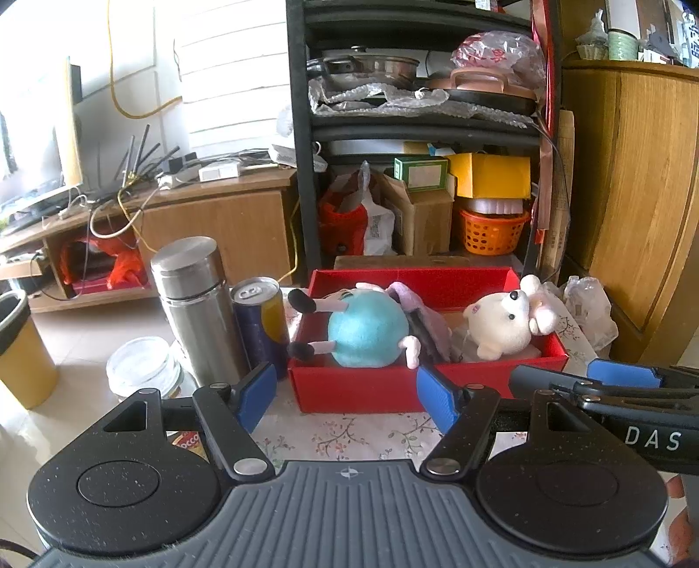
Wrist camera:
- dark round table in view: False.
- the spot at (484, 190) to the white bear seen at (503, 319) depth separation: 41.2 centimeters.
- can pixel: (260, 319)
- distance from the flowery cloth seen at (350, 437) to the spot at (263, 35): 101.5 centimeters.
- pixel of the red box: (364, 391)
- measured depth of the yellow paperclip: No yellow paperclip in view.
